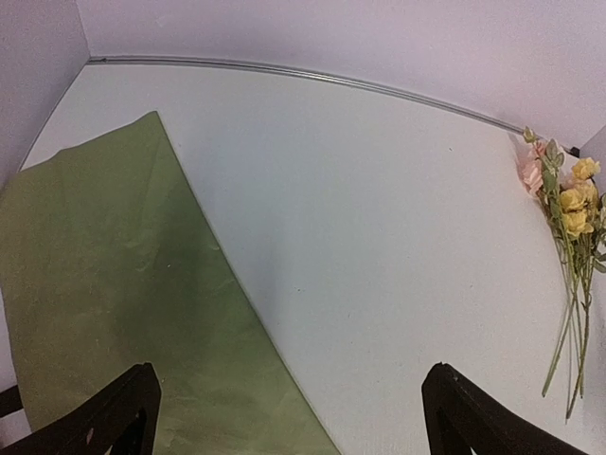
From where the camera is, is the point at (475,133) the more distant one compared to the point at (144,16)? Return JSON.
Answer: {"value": true}
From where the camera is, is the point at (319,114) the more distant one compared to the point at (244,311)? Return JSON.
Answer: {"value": true}
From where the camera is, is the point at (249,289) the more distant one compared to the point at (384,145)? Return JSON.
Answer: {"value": false}
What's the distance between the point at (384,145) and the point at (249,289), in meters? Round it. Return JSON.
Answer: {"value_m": 0.28}
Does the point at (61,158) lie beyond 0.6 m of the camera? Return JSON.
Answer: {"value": false}
